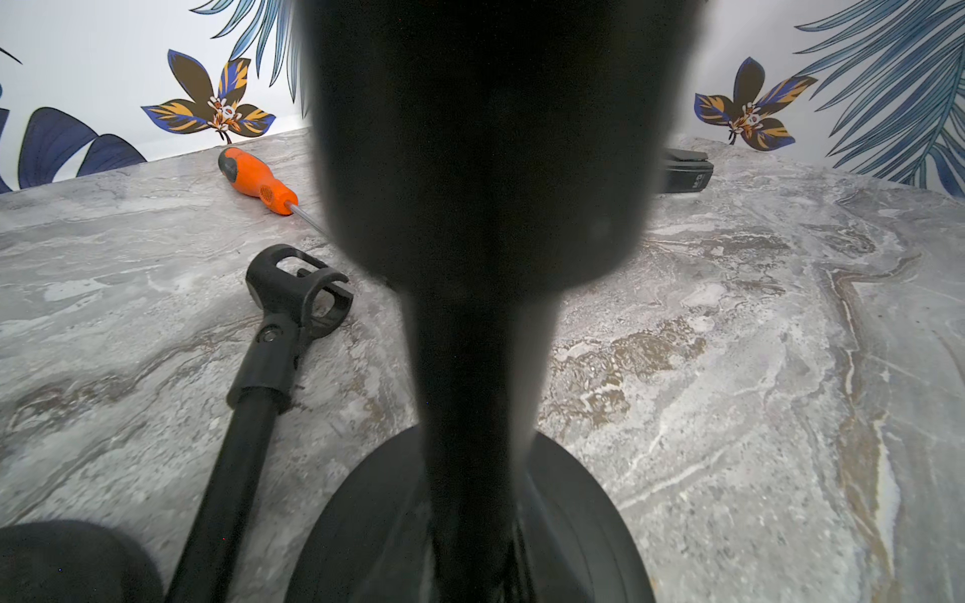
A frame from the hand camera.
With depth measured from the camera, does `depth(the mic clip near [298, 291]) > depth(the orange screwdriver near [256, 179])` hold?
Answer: no
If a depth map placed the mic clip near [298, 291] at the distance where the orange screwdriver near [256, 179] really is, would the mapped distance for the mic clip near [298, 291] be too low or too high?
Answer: too high
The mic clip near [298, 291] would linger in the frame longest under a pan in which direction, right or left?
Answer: left
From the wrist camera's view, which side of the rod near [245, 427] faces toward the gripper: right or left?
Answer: right
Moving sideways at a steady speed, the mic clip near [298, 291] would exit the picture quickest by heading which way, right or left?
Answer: left
